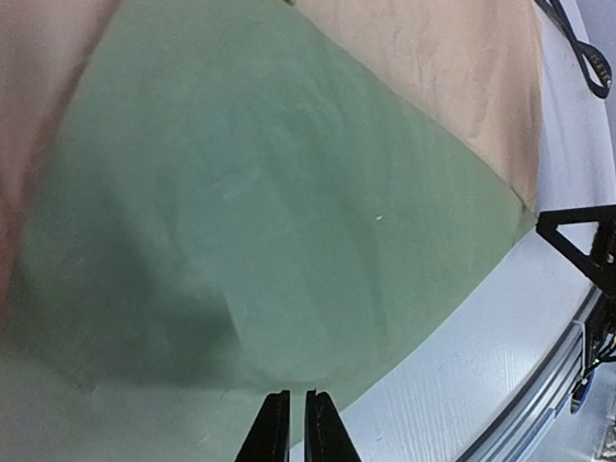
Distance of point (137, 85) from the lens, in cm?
~12.8cm
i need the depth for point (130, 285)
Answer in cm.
~13.2cm
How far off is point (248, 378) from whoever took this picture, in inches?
~6.3in
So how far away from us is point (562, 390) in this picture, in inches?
~13.4in
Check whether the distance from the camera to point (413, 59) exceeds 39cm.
Nope
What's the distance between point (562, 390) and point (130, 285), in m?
~0.454m
